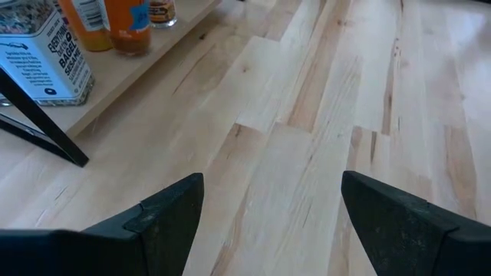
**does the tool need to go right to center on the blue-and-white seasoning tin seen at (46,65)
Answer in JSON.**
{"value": false}

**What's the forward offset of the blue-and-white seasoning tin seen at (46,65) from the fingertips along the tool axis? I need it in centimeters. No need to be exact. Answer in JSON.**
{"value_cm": 10}

